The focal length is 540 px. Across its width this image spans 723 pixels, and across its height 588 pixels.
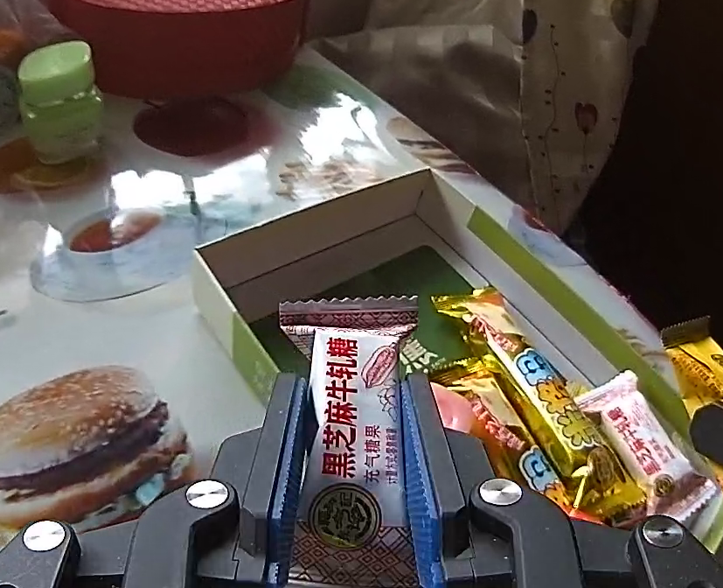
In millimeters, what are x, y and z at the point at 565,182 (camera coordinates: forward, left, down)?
(638, -260, -138)

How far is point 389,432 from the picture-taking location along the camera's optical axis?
0.110 m

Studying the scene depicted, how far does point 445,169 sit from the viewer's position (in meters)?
0.365

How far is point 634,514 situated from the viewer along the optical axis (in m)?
0.189

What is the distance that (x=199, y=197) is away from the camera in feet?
0.983

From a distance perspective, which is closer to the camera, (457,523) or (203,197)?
(457,523)

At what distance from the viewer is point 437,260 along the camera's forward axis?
0.977 feet

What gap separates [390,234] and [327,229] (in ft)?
0.147

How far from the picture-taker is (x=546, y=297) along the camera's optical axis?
0.878 ft

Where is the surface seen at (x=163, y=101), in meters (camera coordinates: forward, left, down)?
(0.363, 0.147, -0.142)

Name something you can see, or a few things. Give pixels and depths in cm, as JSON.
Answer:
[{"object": "white-and-brown candy", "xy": [351, 446], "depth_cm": 10.9}]

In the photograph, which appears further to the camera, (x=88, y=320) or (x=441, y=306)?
(x=441, y=306)

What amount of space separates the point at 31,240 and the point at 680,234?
97.4cm

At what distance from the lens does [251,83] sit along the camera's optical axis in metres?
0.391

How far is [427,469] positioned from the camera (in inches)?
3.50

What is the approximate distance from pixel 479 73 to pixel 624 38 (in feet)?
0.653

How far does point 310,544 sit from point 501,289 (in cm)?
21.7

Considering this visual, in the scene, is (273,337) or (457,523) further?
(273,337)
